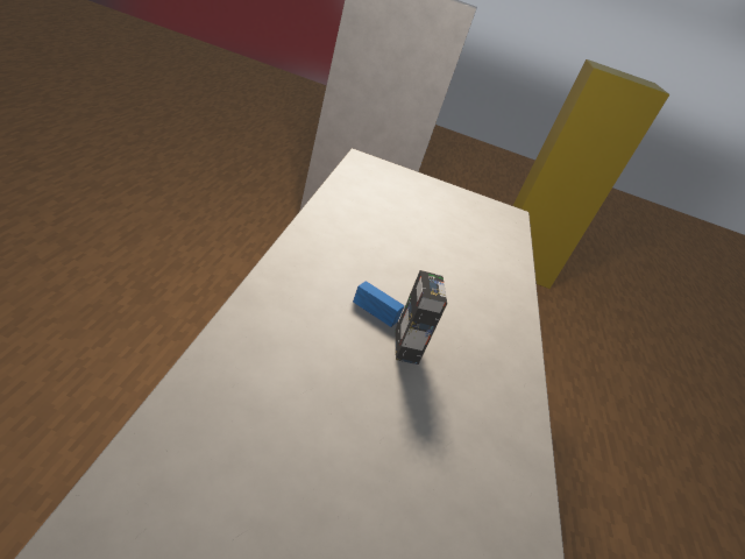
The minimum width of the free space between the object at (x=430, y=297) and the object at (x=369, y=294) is 9mm.
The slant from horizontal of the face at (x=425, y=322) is 90 degrees.
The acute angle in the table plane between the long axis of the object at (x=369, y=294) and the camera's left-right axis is 34 degrees.
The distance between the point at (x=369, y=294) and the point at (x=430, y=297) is 155mm.
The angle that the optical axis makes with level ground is 35 degrees.
